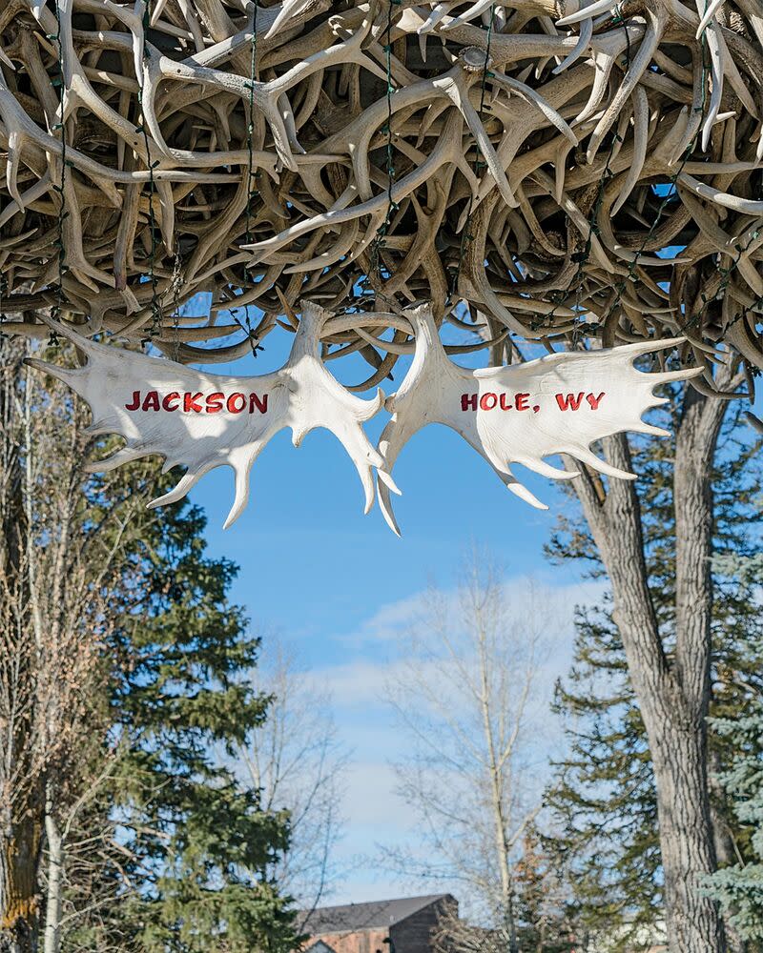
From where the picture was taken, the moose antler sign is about 15 feet away.
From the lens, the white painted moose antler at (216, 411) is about 15 feet away.
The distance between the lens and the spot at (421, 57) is 14 feet.
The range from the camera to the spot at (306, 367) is 15 feet.
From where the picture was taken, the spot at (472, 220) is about 15 feet away.
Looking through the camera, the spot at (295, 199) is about 15 feet away.
